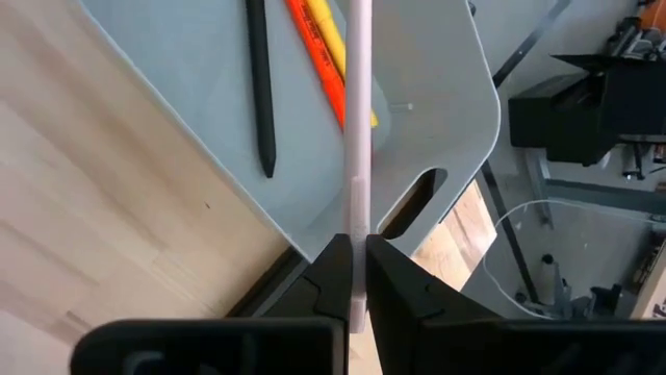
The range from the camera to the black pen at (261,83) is 186 millimetres.
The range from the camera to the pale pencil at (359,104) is 112 millimetres.
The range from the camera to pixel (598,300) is 2057 millimetres.
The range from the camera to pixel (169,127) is 172 millimetres.
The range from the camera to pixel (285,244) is 221 millimetres.
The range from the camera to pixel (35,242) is 149 millimetres.
